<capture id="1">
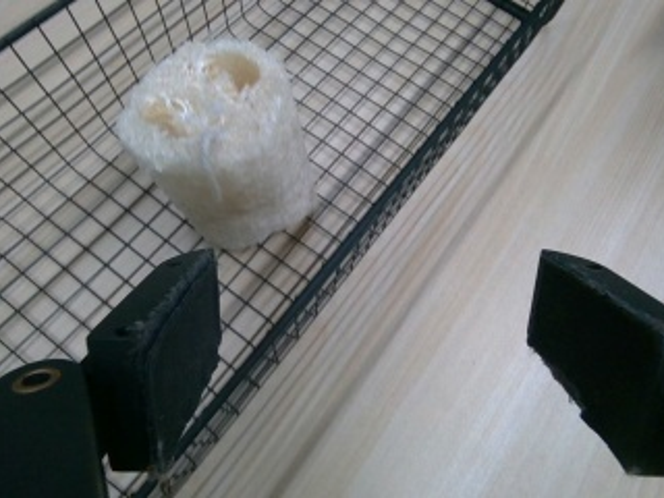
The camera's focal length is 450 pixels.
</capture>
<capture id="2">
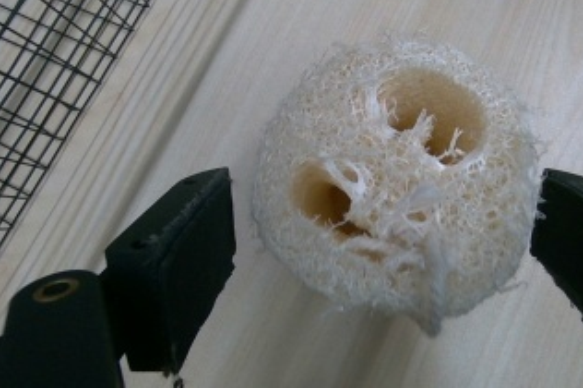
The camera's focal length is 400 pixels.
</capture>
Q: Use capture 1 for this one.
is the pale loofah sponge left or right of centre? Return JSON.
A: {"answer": "left"}
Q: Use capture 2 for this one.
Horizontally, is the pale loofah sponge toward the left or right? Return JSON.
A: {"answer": "right"}
